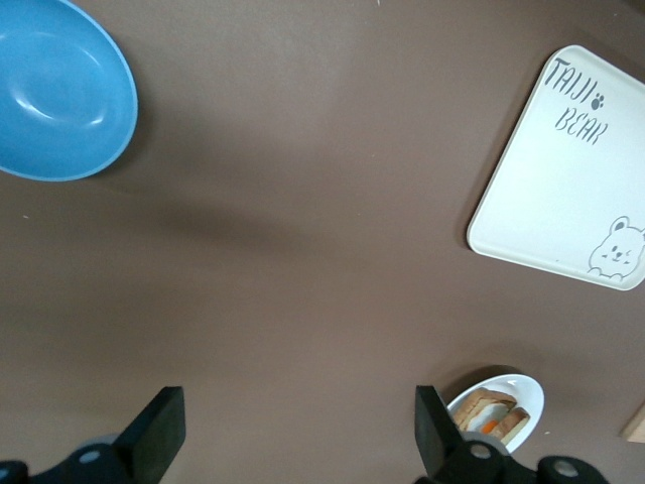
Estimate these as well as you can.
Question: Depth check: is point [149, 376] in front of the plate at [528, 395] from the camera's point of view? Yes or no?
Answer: yes

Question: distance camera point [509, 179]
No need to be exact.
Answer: approx. 492 mm

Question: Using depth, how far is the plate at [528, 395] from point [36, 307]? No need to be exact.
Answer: approx. 717 mm

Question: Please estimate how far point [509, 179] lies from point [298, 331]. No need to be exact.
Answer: approx. 329 mm

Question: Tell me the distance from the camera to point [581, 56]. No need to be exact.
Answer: approx. 451 mm

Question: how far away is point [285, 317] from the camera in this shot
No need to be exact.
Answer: approx. 484 mm

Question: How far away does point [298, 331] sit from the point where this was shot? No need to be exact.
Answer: approx. 498 mm

